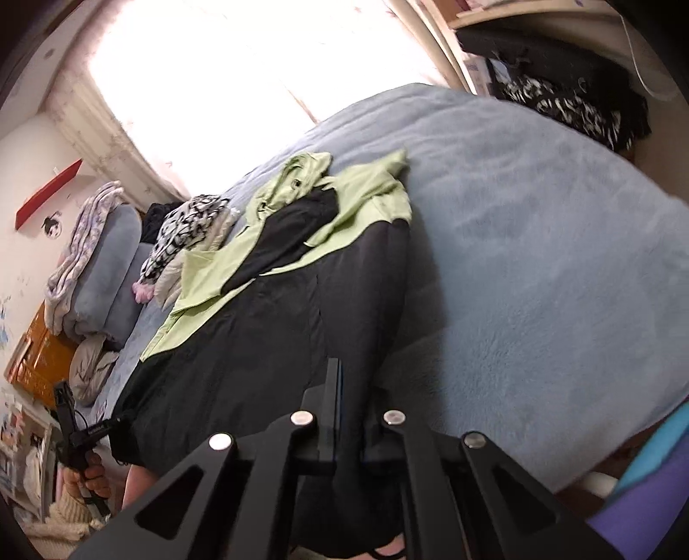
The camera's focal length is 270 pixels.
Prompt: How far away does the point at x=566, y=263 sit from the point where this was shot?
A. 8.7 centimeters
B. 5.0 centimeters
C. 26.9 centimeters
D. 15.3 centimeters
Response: D

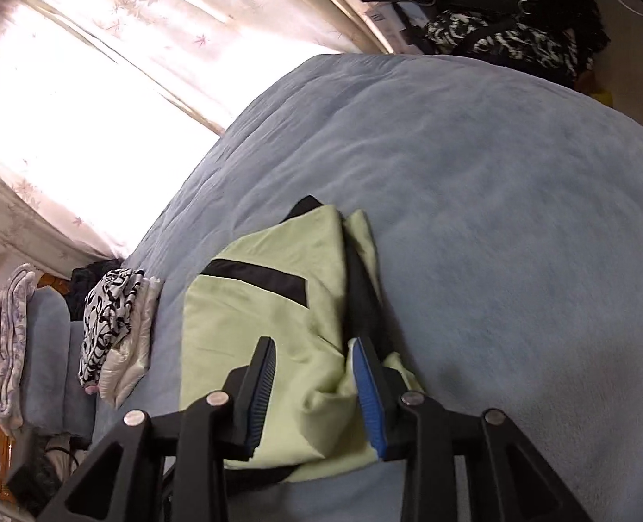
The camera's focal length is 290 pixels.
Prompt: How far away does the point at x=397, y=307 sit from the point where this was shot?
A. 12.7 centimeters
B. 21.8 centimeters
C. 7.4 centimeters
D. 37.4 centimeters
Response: B

